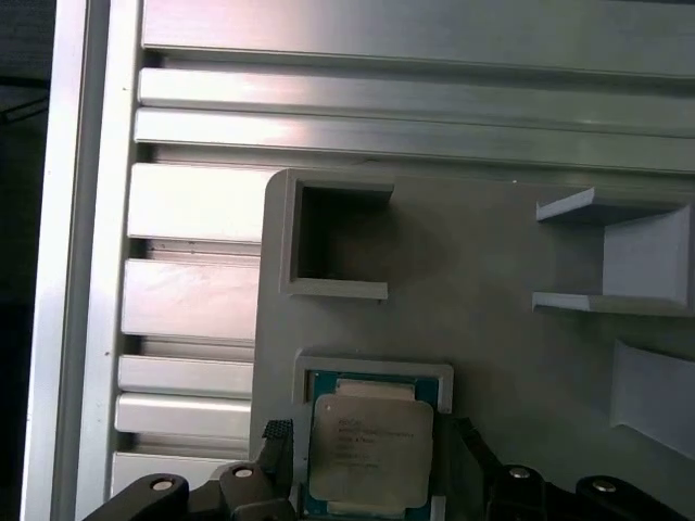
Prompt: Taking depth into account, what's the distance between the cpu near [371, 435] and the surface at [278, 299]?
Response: 6.2 centimetres.

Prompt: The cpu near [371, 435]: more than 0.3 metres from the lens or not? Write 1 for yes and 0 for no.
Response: 0

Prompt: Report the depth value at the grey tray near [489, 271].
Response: 17.0 centimetres.

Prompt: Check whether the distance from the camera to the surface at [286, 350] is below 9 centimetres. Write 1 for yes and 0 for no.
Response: 0

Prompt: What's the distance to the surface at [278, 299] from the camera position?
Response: 16.9 centimetres.

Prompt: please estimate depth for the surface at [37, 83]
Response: 87.4 centimetres.

